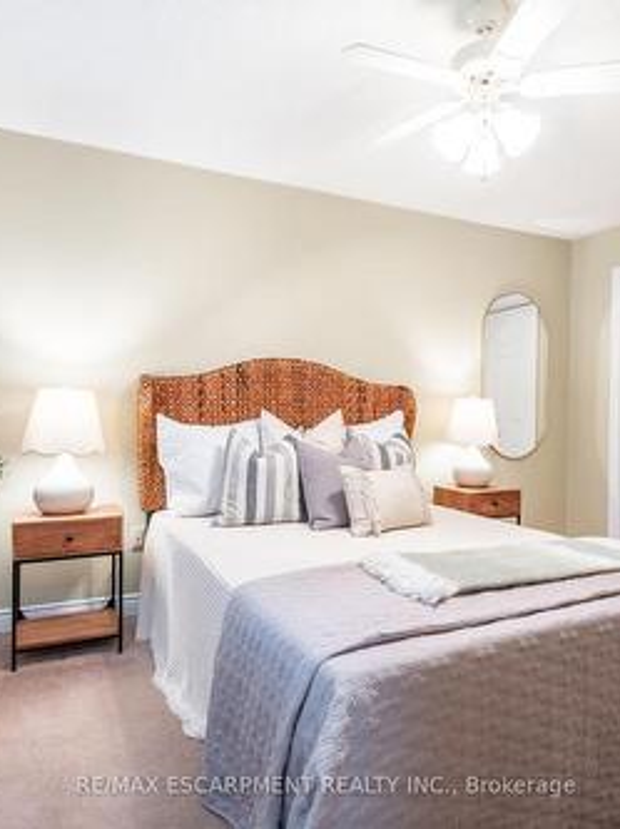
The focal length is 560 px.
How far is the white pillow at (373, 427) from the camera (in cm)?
329.5
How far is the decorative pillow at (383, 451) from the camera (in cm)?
278.1
